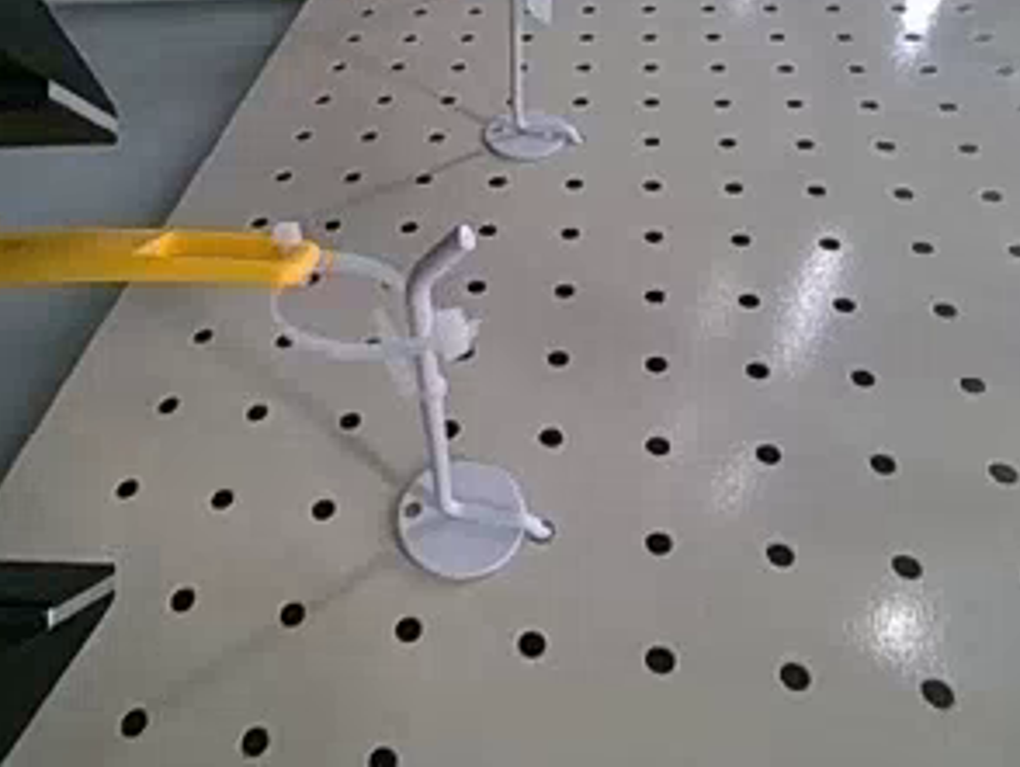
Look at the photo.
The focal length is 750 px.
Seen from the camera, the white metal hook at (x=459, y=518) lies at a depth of 7.6 in.
